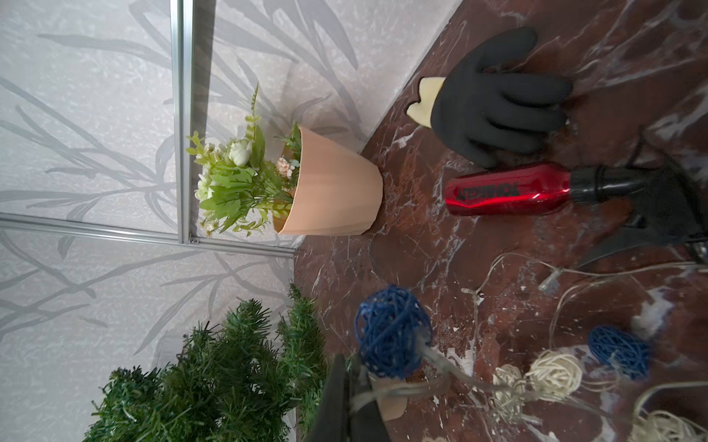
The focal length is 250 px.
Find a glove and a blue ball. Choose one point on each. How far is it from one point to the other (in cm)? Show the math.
Glove: at (475, 106), depth ≈ 30.1 cm
Blue ball: at (615, 346), depth ≈ 18.5 cm
Difference in the image plane ≈ 22.2 cm
Depth difference = 30.1 − 18.5 = 11.6 cm
Straight-line distance = √(difference in the image plane² + depth difference²) = √(22.2² + 11.6²) = 25.0 cm
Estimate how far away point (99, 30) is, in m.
0.402
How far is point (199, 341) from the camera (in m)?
0.294
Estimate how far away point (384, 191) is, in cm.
50.3
